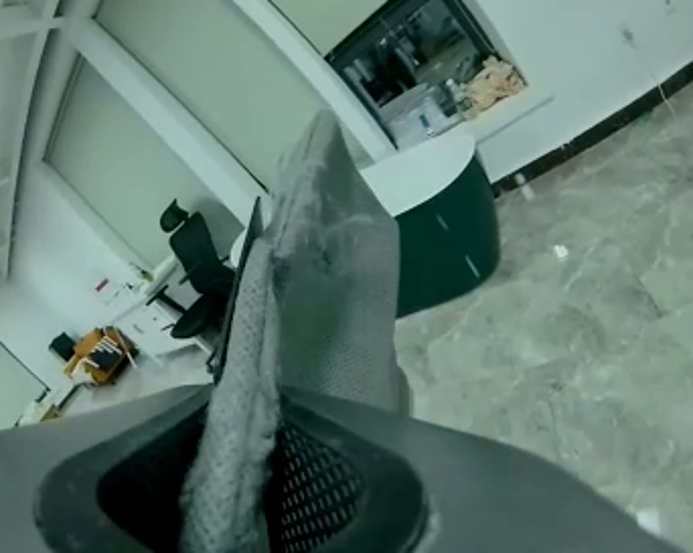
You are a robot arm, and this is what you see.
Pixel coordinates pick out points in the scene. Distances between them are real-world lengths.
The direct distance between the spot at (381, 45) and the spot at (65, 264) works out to 419 cm.
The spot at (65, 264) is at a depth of 283 cm.
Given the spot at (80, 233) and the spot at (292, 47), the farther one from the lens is the spot at (80, 233).
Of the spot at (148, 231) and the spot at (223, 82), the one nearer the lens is the spot at (223, 82).
